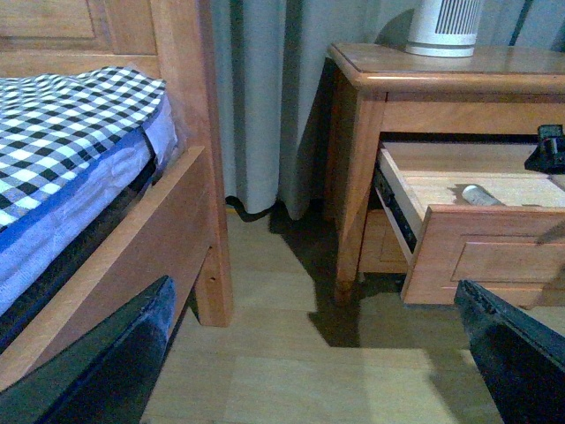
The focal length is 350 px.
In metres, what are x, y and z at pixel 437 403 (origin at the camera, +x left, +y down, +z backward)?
(-0.264, 0.317, -0.594)

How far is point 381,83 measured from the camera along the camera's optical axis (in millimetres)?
480

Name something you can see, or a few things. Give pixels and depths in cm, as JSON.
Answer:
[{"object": "bottle", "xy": [483, 195], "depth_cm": 44.3}, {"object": "checked cover", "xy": [71, 132], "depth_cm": 29.2}, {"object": "drawer", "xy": [494, 256], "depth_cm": 32.1}, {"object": "nightstand", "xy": [424, 66], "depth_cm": 53.1}]

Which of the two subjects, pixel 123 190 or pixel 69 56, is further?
pixel 69 56

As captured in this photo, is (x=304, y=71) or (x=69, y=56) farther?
(x=304, y=71)

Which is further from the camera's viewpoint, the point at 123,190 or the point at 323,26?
the point at 323,26

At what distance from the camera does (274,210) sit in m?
1.15

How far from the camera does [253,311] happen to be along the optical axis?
30.28 inches

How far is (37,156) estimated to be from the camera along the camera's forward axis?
25.3 cm

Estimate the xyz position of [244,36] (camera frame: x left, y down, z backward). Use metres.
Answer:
(0.083, -0.393, -0.764)

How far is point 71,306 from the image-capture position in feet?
0.77

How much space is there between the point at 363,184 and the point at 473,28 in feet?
1.09

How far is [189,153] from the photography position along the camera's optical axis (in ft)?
1.56

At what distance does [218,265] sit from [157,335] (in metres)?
0.53

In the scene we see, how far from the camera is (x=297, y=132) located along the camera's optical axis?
884mm

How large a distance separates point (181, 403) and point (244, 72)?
69.1 cm

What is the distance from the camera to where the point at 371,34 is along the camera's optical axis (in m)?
0.81

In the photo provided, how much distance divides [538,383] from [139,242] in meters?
0.31
